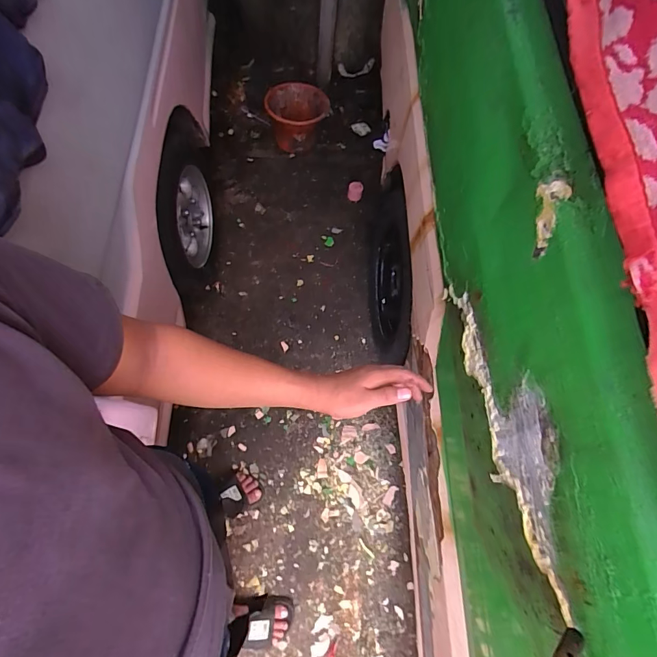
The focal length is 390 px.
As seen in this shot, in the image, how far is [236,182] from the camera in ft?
5.32

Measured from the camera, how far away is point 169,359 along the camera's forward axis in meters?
0.41

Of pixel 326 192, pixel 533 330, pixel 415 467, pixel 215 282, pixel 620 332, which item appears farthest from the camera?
pixel 326 192

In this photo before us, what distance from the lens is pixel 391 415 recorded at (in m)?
1.36

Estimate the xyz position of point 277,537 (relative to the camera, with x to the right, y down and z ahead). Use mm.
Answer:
(-157, 619, 1208)

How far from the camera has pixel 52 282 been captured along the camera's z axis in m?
0.28

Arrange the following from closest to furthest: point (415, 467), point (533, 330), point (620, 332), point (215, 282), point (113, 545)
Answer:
point (113, 545), point (620, 332), point (533, 330), point (415, 467), point (215, 282)

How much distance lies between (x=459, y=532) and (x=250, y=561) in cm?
62.5

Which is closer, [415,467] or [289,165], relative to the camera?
[415,467]

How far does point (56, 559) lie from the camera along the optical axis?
20.4 centimetres

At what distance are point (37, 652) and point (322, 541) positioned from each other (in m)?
1.13

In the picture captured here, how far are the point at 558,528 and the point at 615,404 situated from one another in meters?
0.15

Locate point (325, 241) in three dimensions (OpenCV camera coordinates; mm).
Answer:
(-16, -342, 1519)

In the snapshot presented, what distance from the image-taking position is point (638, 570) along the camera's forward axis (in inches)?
13.40

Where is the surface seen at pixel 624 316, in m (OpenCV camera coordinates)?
(0.250, -0.012, 0.355)

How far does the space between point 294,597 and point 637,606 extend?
103.9 centimetres

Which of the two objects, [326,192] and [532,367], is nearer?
[532,367]

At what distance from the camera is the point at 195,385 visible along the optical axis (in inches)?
17.15

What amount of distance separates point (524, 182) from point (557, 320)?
0.17 meters

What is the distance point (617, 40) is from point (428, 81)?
48.4cm

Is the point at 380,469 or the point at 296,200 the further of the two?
the point at 296,200

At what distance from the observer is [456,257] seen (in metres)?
0.64

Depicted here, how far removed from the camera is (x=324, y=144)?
5.578ft
